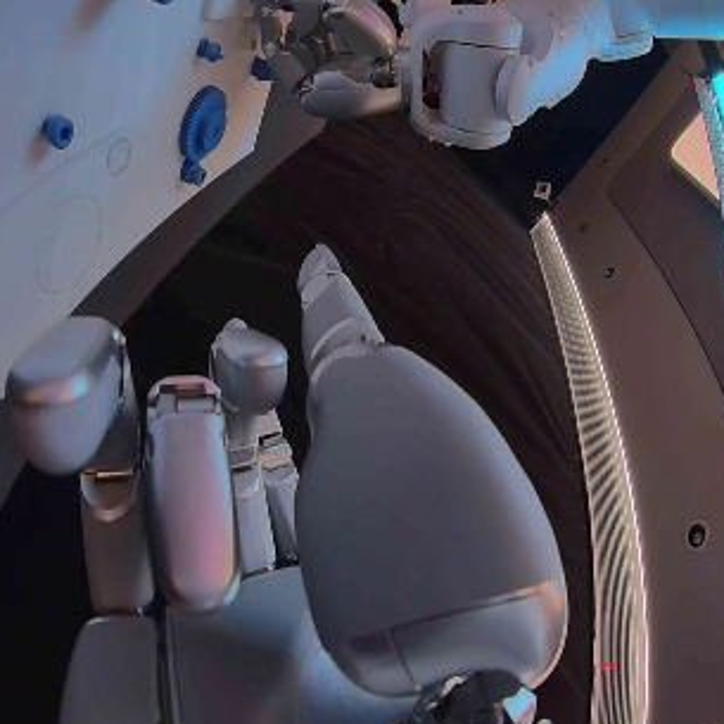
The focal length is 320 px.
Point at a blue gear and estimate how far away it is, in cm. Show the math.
Location: (205, 122)
Edge pixels: (185, 182), (216, 89)
Size in pixels = √((216 − 185)² + (182 − 89)²) = 98 px
Actual size ≈ 7.6 cm
Depth = focal length × actual size ÷ size in pixels = 320 × 7.6 ÷ 98 = 24.8 cm
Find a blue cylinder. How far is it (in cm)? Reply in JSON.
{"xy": [65, 126], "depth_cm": 10.6}
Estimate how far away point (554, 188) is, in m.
2.39
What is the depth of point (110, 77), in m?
0.13
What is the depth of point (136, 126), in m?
0.18
